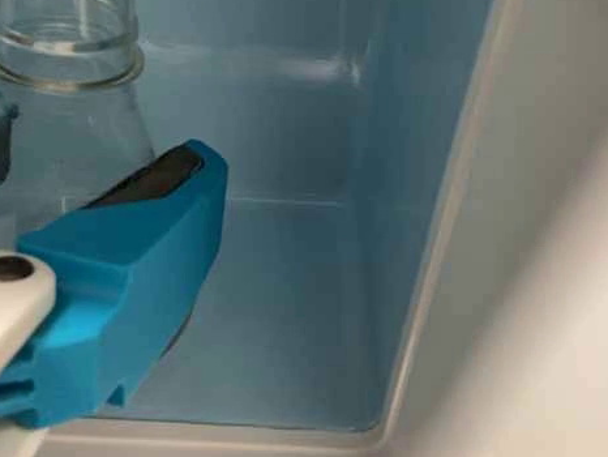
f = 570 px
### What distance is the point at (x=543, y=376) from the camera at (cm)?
9.7 centimetres

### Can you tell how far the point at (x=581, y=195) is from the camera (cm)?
8.4 centimetres

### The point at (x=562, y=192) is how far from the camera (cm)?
8.7 centimetres

